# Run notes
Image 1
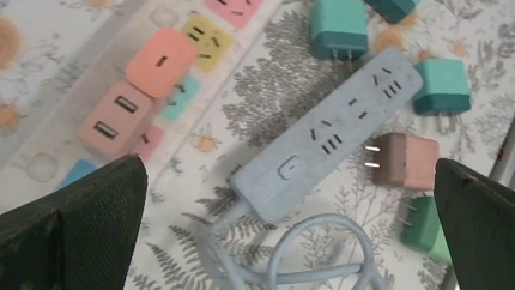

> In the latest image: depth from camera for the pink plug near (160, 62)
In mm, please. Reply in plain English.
The camera sees the pink plug near (160, 62) at a depth of 276 mm.
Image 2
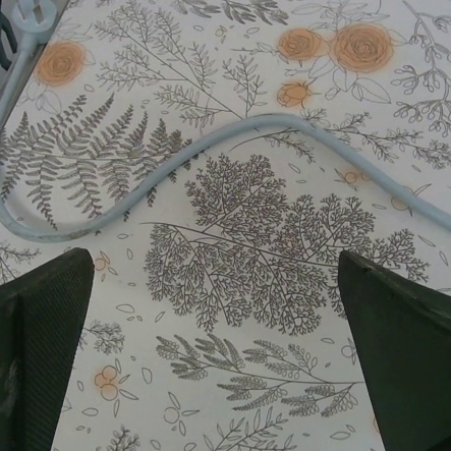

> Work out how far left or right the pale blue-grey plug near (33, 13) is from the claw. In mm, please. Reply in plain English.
For the fingers to line up with the pale blue-grey plug near (33, 13), the hand should shift 147 mm left.
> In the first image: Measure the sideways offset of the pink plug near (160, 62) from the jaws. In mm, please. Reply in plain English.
Lining my fingers up with the pink plug near (160, 62) takes a sideways move of 76 mm left.
